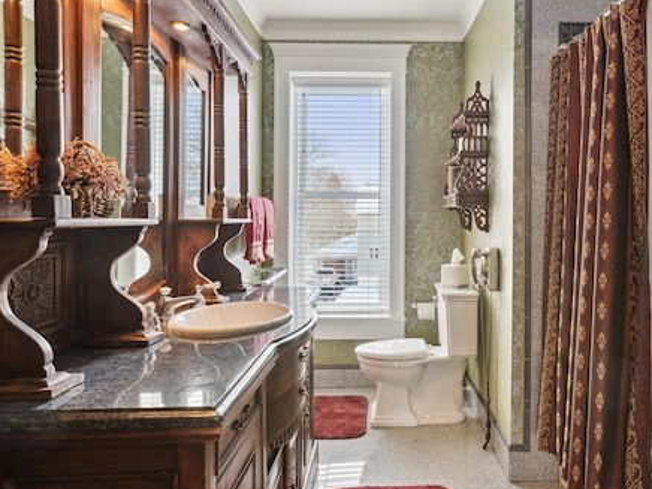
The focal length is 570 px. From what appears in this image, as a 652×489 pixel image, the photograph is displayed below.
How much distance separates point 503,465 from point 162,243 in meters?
1.96

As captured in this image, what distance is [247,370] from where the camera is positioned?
1.37 meters

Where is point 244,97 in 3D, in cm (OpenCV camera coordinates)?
(-42, -77, 309)

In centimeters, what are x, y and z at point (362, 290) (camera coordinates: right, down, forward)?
(28, 35, 422)

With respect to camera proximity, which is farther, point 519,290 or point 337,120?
point 337,120

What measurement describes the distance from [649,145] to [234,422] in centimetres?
157

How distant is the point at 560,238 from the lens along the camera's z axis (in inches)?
93.2

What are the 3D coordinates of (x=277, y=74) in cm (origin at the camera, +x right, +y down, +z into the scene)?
(-34, -123, 421)

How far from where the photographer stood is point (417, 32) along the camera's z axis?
4144 mm

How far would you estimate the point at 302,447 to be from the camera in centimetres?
232

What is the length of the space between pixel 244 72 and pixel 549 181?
161cm

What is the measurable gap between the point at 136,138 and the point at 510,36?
1891 mm

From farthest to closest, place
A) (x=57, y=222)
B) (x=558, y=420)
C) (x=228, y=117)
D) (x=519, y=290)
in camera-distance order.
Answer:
(x=228, y=117) > (x=519, y=290) > (x=558, y=420) > (x=57, y=222)

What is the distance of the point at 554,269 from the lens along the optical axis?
240cm

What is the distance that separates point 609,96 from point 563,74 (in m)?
0.60

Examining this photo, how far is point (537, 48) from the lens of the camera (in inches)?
104

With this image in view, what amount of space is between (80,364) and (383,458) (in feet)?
6.39

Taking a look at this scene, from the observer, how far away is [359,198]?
424 cm

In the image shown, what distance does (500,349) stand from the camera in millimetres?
2948

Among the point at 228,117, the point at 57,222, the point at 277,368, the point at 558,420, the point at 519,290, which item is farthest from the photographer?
the point at 228,117

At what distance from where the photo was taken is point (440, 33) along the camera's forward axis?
4131 mm

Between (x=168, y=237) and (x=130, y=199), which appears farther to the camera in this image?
(x=168, y=237)

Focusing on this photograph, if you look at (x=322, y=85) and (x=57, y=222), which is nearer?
(x=57, y=222)
